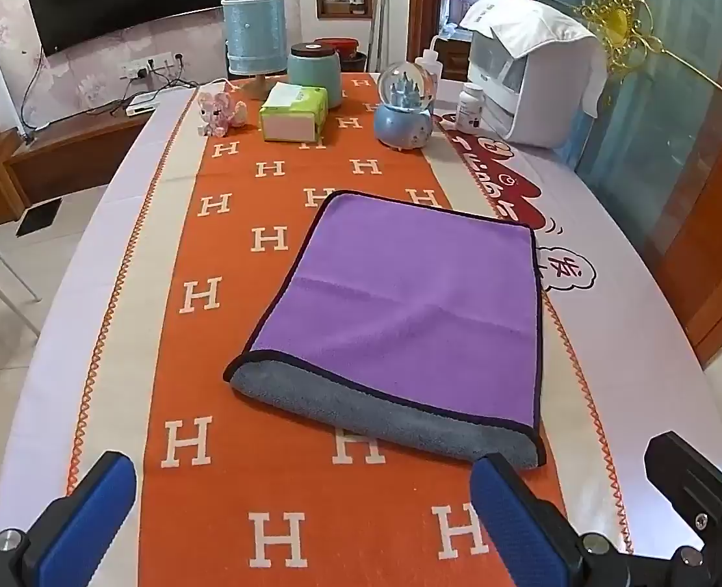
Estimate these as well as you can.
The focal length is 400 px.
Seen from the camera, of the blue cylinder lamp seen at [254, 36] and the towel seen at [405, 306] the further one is the blue cylinder lamp.
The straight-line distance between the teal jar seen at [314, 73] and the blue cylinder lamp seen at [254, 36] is 173 mm.
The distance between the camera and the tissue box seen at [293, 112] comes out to 631 mm.
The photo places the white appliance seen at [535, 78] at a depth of 619 mm.
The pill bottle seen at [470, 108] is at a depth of 715 mm.
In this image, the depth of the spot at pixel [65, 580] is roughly 50 mm.
